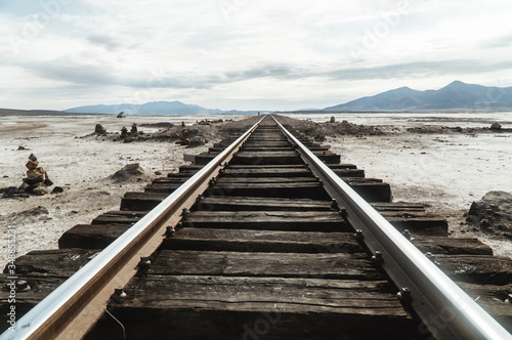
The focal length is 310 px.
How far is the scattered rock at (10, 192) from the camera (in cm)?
585.9
